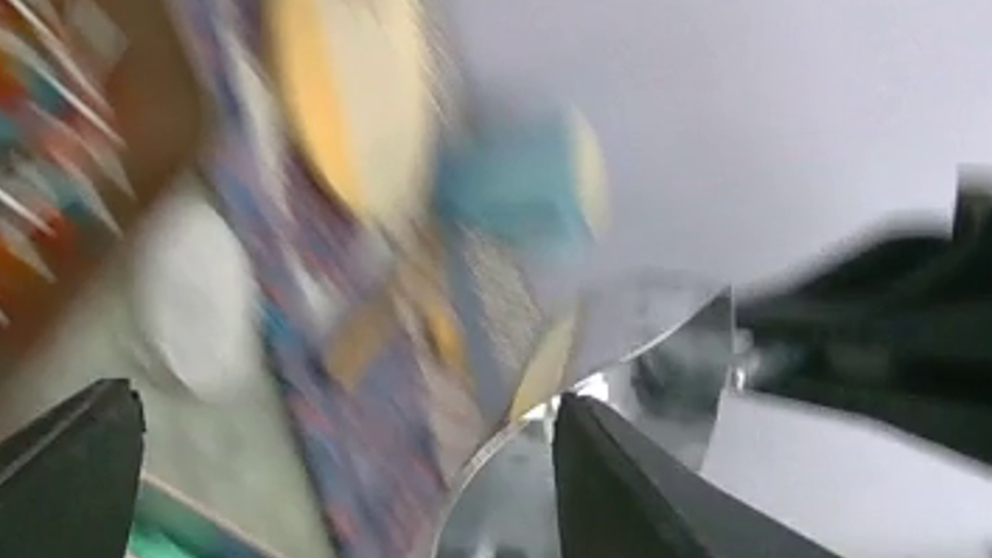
Question: Ignoring left-right and up-down, how far ahead of the fingers along the tool axis is the shiny metal scoop at pixel 659,365 in cm? Reply in plain English.
Answer: That'd be 5.3 centimetres.

Question: Does the shiny metal scoop at pixel 659,365 lie left or right of the jaws? Reply in plain English.
Answer: I'm going with right.

